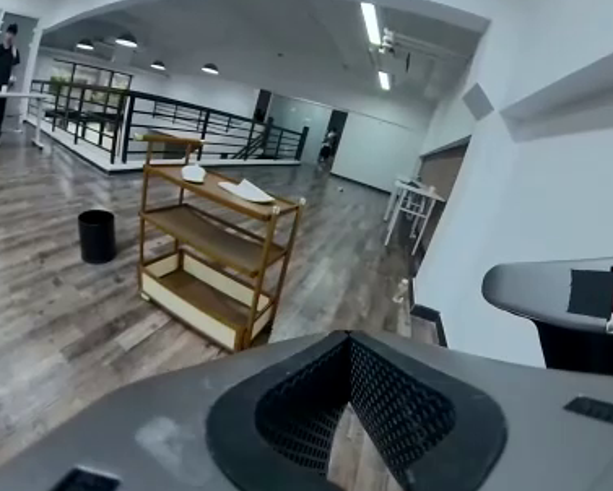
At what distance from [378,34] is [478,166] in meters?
3.143

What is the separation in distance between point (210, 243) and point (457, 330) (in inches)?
54.32

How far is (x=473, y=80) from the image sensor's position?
113.4cm

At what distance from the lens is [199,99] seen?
17.122ft

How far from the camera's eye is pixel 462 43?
2.383m

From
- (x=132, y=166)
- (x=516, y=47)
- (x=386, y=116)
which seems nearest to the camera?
(x=516, y=47)

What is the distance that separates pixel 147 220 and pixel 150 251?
26.23 inches

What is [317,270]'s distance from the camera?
6.401 ft

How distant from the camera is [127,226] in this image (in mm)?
1749

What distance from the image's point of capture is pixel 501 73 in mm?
965

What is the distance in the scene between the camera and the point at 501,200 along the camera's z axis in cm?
115.9

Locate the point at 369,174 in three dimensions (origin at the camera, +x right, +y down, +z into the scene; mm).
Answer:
(1408, -1584, 5243)

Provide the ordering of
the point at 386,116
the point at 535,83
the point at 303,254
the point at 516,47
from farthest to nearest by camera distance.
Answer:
the point at 386,116
the point at 303,254
the point at 516,47
the point at 535,83

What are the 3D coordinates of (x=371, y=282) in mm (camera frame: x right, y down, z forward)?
(526, 308, 1981)

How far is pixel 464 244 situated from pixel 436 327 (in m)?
0.614

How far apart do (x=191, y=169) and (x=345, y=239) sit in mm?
1933

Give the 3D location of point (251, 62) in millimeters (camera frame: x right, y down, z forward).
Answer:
(-1435, -4209, 4863)

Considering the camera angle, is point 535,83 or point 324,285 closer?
point 535,83

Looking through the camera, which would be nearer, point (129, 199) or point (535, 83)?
point (535, 83)

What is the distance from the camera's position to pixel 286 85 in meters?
4.886

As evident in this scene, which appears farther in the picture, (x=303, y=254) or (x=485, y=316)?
(x=303, y=254)

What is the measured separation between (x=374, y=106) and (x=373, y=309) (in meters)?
4.718

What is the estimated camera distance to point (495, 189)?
1194 mm
